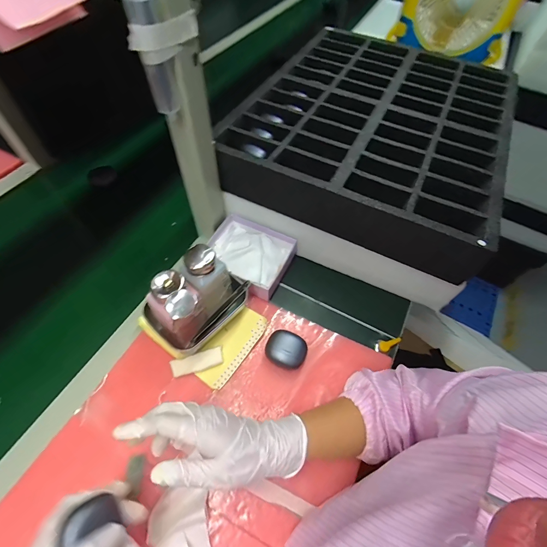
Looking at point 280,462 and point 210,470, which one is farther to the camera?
point 280,462

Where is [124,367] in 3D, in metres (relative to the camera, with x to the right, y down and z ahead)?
(-0.213, 0.135, 0.441)

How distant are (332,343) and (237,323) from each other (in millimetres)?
147

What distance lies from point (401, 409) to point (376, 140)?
39.4 cm

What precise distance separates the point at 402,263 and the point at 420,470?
0.284m

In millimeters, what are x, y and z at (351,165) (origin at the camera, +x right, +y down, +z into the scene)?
(115, -160, 456)

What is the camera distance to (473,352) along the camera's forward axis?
28.45 inches

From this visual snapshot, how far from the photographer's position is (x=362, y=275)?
0.519m

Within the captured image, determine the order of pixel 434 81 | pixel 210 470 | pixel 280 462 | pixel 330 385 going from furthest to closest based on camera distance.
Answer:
pixel 434 81 → pixel 330 385 → pixel 280 462 → pixel 210 470

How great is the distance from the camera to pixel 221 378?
42.7 centimetres

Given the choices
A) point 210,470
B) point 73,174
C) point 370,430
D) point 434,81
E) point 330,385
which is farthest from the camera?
point 73,174

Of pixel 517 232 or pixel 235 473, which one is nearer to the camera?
pixel 235 473

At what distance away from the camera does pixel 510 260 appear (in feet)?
4.137

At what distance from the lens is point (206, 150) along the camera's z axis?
0.425 meters

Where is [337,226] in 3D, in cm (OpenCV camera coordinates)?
(9.7, -7.0, 46.5)

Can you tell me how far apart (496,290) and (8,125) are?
5.635 feet

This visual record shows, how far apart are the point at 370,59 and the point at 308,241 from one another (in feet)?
1.333

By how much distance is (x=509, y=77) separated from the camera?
2.015 ft

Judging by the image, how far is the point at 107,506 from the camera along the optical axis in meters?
0.278

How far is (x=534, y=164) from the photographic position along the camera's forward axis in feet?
2.952

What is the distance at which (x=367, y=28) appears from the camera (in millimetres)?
1106

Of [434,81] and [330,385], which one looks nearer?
[330,385]

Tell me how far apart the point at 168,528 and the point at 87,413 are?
0.170 metres
